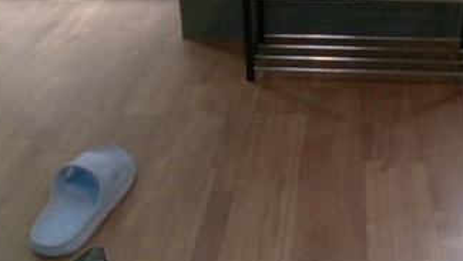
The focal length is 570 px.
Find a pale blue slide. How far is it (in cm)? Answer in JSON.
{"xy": [90, 184], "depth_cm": 85.7}
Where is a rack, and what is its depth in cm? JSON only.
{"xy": [324, 54], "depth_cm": 134.1}
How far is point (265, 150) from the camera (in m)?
1.023
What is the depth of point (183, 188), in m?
0.927
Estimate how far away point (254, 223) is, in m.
0.860
